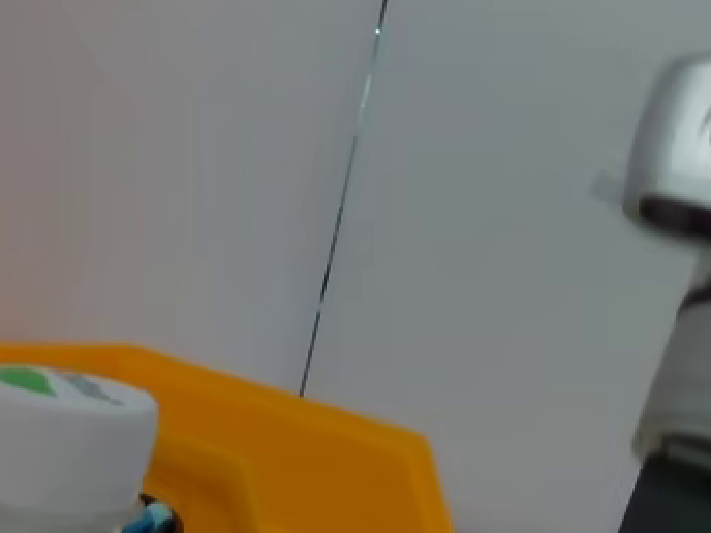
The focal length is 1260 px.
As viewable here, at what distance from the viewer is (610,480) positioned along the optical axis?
860 millimetres

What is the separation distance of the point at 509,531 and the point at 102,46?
1.472 feet

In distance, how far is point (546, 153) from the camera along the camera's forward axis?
2.888ft

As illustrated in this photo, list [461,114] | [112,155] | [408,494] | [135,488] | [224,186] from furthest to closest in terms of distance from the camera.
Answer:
1. [461,114]
2. [224,186]
3. [112,155]
4. [408,494]
5. [135,488]

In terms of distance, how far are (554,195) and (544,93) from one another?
73 mm

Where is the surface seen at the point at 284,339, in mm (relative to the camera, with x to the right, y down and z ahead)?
(-51, 52, 901)

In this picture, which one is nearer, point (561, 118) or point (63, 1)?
point (63, 1)

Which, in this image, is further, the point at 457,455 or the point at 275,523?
the point at 457,455

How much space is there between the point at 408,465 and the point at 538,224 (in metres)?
0.359

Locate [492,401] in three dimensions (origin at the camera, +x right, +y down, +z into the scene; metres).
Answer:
(0.097, 0.096, 0.891)

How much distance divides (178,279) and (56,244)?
12.2 centimetres

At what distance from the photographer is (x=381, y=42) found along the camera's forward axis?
92.6cm

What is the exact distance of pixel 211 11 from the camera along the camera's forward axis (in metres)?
0.732

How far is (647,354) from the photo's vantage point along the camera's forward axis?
852 mm

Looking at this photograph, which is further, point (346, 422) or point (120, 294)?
point (120, 294)

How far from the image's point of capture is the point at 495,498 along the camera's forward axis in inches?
35.00

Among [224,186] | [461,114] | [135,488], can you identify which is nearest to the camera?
[135,488]

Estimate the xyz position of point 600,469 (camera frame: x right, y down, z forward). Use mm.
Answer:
(167, 139, 864)

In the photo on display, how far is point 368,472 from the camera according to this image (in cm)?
56.9

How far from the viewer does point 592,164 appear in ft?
2.850

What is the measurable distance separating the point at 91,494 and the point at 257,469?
0.398 m

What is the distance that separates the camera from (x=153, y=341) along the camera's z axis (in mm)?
747
